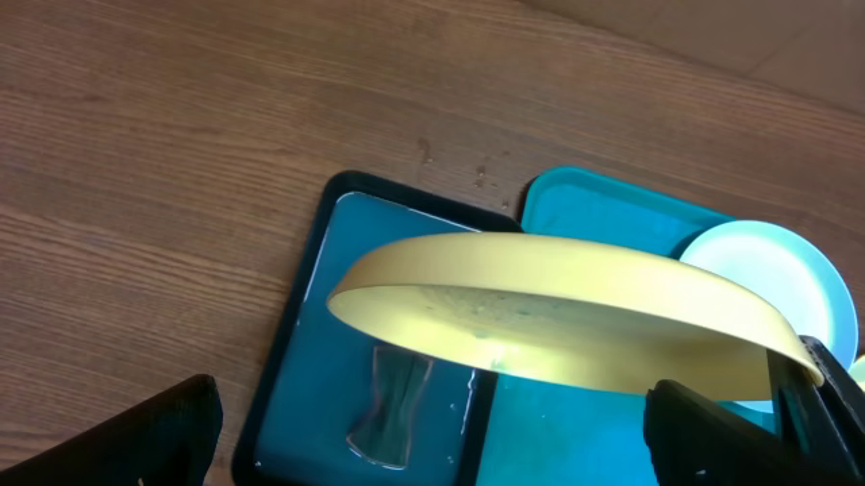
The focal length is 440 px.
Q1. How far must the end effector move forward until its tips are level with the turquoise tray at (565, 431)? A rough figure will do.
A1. Approx. 0.21m

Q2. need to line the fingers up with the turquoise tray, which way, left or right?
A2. Right

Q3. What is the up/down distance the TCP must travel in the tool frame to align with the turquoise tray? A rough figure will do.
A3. Down 0.26m

